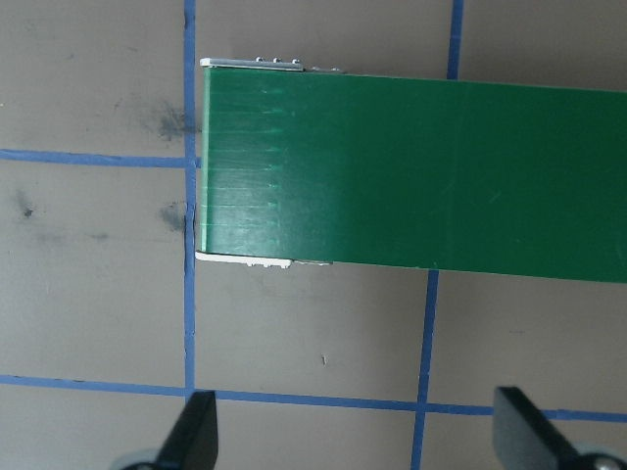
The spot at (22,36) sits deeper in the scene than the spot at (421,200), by 5.8 cm.
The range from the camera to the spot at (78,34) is 42.3 cm.
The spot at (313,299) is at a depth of 45.4 cm.
